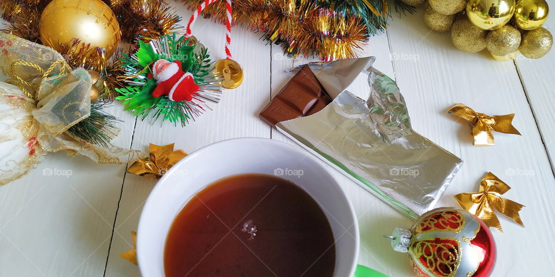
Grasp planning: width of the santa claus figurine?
I'd estimate 0.035 m.
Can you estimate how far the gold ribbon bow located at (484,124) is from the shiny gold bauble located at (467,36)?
About 0.089 m, straight-line.
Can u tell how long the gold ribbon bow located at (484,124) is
0.065 m or so.
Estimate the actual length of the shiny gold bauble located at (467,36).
I make the shiny gold bauble located at (467,36) about 0.036 m.
